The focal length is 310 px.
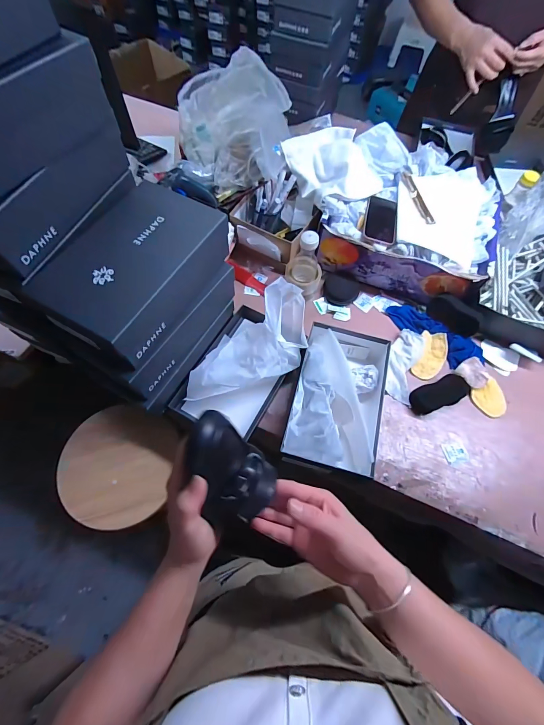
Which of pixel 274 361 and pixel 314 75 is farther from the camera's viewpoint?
pixel 314 75

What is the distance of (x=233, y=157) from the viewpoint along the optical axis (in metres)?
0.796

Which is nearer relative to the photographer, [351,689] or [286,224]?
[351,689]

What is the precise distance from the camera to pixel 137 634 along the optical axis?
0.989 feet

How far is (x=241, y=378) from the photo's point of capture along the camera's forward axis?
2.144ft

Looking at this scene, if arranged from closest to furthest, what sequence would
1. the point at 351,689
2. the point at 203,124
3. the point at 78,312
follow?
the point at 351,689 → the point at 78,312 → the point at 203,124

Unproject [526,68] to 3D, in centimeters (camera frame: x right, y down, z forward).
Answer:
(65.5, -75.6, 80.7)

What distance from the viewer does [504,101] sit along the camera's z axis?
884 millimetres

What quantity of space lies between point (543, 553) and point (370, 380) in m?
0.455

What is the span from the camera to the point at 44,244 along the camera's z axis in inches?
19.25

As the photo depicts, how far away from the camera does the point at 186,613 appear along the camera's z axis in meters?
0.331

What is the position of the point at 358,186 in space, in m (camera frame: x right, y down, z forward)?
(0.215, -0.436, 0.778)

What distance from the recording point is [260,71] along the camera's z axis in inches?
27.08

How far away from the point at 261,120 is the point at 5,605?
1681 millimetres

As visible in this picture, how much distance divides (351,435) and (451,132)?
1047 mm

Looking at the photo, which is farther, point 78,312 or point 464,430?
point 464,430

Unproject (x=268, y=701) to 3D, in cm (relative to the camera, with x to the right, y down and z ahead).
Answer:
(-0.2, 25.2, 23.4)

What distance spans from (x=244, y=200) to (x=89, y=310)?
498 millimetres

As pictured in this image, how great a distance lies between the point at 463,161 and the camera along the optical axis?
3.125 feet

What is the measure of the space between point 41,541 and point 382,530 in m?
1.183

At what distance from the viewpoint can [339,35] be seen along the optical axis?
88.2cm

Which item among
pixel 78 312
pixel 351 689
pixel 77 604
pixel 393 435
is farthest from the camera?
pixel 77 604

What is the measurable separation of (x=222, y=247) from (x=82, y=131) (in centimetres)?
26.1
